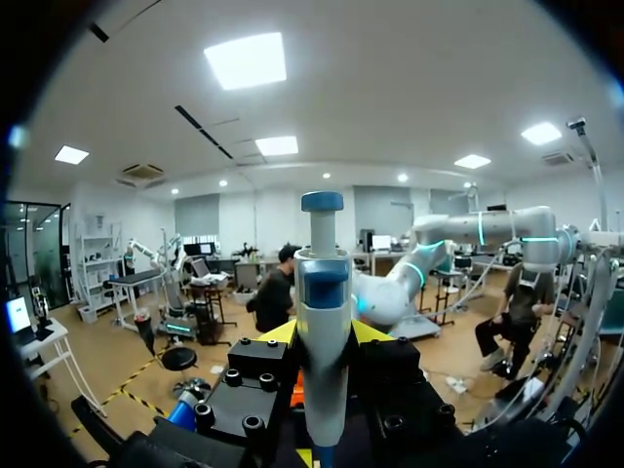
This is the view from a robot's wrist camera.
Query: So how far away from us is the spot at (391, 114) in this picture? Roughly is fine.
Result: 2.0 m
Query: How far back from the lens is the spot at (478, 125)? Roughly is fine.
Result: 1.8 m
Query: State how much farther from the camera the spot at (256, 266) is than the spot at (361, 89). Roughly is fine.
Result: 2.3 m
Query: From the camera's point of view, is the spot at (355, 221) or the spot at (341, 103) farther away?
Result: the spot at (355, 221)
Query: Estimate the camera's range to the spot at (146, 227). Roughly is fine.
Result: 3.9 m
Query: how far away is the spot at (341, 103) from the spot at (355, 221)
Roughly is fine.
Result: 3.8 m
